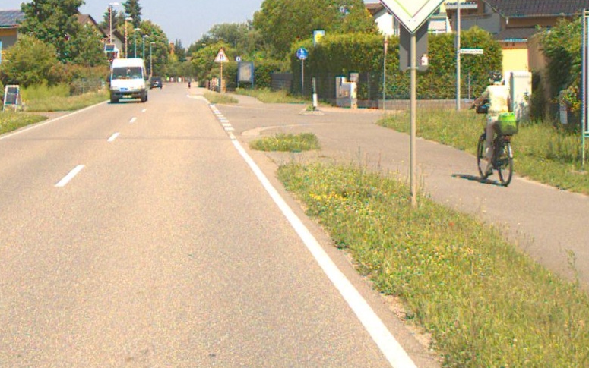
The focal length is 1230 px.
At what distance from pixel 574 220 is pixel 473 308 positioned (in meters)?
8.48

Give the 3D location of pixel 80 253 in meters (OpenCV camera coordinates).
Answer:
(-1.88, 0.58, 10.78)

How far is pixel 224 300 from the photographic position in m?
8.59

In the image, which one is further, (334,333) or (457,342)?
(334,333)

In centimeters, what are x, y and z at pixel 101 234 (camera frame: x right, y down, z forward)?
(-189, 48, 1201)

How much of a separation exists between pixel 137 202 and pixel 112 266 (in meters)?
4.99

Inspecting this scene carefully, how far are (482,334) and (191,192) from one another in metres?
9.67

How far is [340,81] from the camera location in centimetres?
6060

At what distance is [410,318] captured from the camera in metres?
8.14

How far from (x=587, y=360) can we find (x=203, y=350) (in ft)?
6.91

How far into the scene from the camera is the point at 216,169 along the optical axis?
20.5 meters

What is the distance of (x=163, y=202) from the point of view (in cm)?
1504

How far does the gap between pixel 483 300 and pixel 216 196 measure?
8.21 metres

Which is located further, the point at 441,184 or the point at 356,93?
the point at 356,93

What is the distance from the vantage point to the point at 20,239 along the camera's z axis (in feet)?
38.1

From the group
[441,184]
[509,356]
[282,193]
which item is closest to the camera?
[509,356]

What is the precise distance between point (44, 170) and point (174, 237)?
881 centimetres

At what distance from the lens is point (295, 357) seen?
22.6 feet

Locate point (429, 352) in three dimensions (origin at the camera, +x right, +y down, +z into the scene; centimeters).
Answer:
(75, 89, 704)

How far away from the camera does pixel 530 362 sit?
6.60 metres

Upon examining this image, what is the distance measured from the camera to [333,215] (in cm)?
1330

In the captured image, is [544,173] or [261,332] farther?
[544,173]

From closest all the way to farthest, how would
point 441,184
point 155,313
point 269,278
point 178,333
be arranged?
point 178,333 < point 155,313 < point 269,278 < point 441,184
